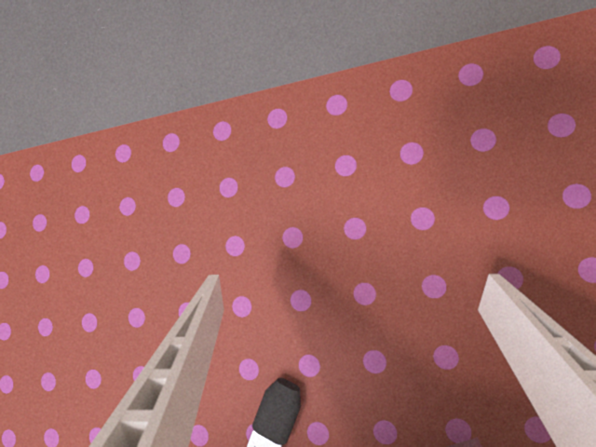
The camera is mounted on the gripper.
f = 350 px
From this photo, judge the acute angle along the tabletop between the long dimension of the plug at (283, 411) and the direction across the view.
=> 69°.
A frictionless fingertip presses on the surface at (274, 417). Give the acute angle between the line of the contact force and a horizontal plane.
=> 90°.
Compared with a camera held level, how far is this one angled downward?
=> 76°.
